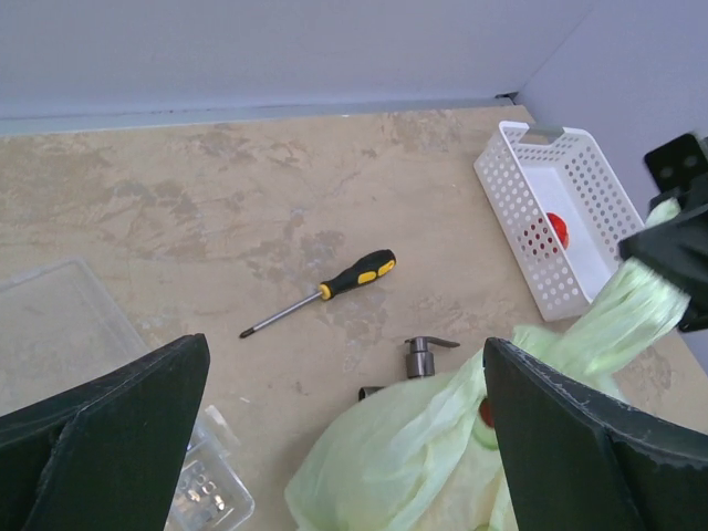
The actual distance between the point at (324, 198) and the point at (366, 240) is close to 7.4 centimeters.
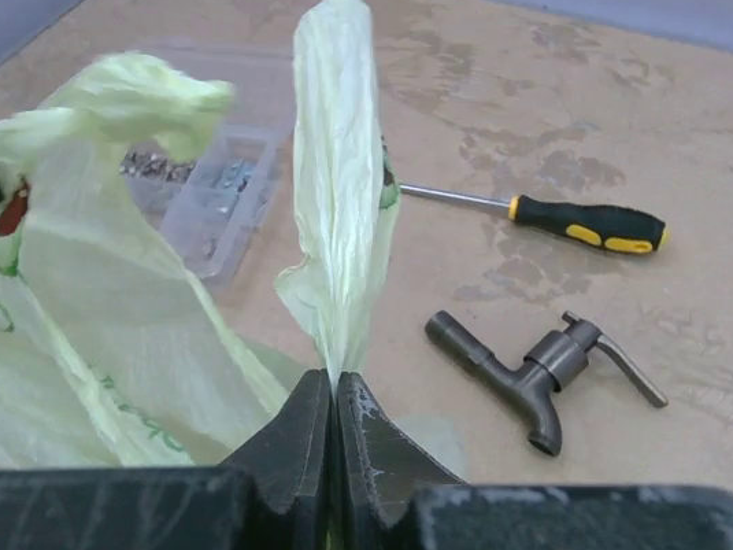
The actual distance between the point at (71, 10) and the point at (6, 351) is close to 59.1 centimeters.
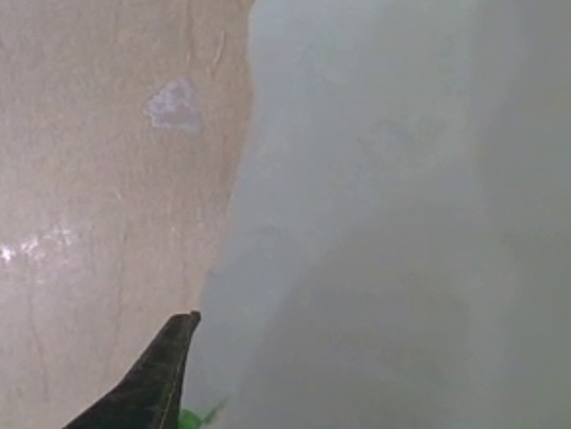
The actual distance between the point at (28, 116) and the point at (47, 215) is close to 3.2 centimeters.
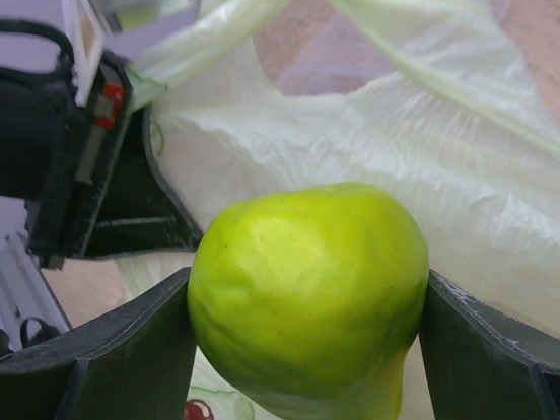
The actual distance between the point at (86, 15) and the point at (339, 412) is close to 16.8 centimeters.
